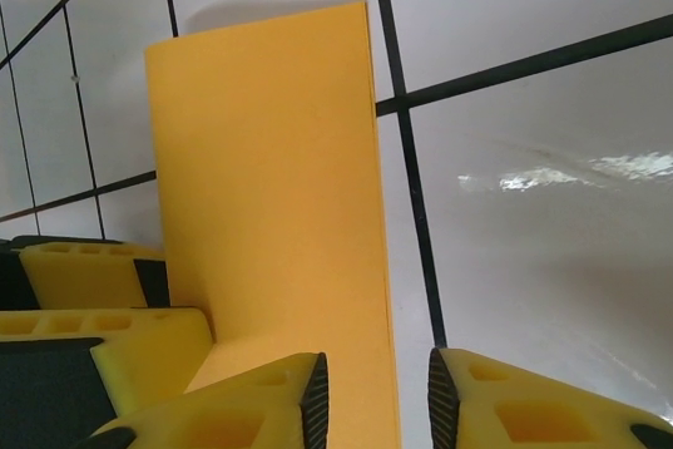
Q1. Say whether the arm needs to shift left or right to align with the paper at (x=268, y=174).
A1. Left.

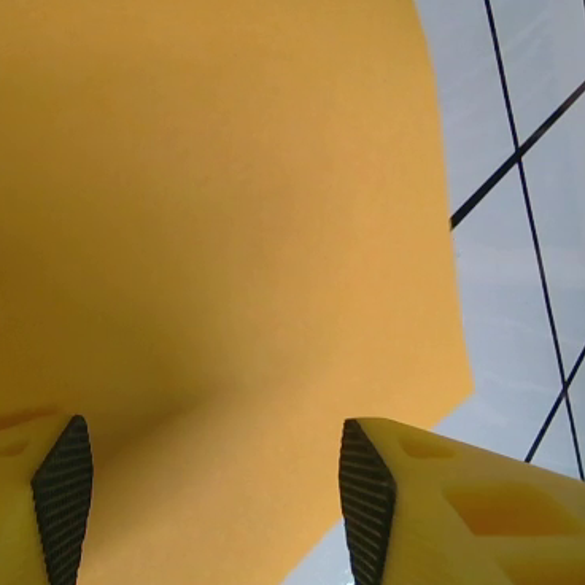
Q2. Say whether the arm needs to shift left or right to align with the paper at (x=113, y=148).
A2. Left.

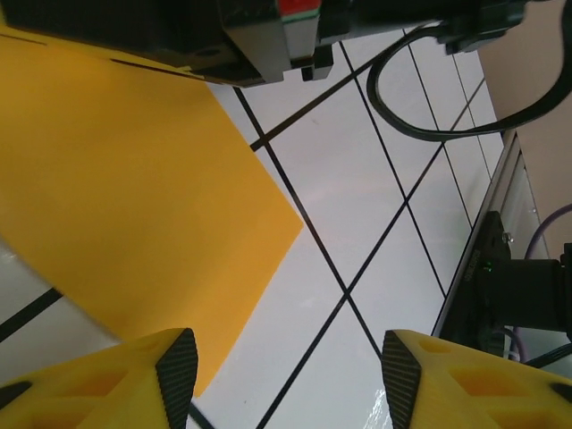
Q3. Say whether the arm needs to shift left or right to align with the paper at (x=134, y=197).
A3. Left.

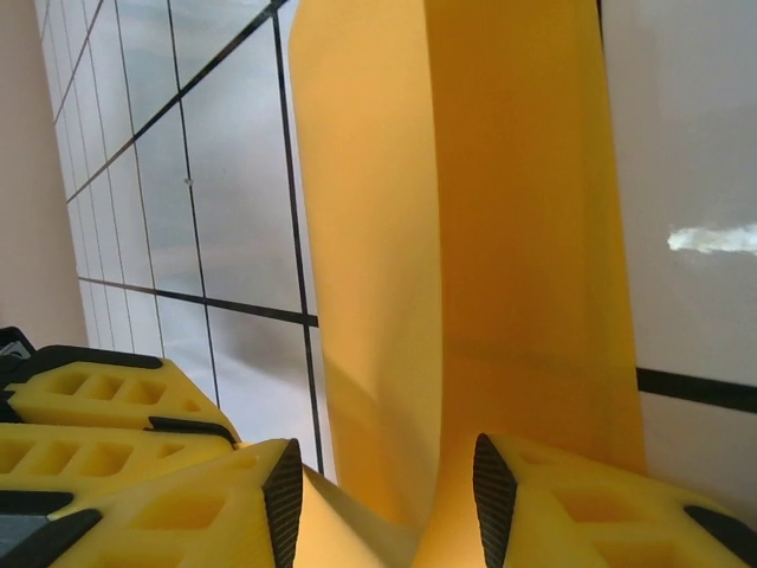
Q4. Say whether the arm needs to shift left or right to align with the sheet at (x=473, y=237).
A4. Right.

